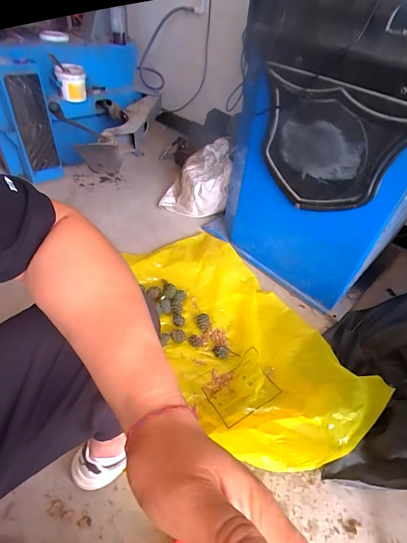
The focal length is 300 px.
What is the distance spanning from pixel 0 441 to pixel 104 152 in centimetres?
103.5

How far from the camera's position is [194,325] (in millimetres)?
932

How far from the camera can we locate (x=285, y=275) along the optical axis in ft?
3.696

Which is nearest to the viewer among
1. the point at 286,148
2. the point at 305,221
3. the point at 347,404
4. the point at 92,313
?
the point at 92,313

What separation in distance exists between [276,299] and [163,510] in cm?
92.3

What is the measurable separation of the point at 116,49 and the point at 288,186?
109.9 cm

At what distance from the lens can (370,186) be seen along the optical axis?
2.418 feet

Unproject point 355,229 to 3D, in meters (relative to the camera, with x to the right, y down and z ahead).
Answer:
(0.423, -0.116, 0.835)

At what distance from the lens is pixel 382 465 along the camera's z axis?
0.658m

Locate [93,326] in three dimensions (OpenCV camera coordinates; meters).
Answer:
(-0.090, 0.045, 0.246)

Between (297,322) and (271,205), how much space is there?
40.4cm

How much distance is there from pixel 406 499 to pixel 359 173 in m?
0.765

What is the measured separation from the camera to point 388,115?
655mm

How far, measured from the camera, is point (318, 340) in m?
0.908

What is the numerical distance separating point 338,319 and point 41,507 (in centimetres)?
94.1

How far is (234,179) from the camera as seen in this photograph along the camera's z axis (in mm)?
1219

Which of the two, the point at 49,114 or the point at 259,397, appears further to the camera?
the point at 49,114

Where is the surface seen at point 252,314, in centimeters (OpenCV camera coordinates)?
(16.2, 14.0, 98.9)

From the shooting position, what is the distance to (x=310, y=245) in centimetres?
98.6

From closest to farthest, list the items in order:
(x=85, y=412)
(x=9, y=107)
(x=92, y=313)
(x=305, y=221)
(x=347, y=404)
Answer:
(x=92, y=313) → (x=85, y=412) → (x=347, y=404) → (x=305, y=221) → (x=9, y=107)

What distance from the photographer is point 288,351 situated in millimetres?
903

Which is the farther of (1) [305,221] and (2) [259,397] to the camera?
(1) [305,221]
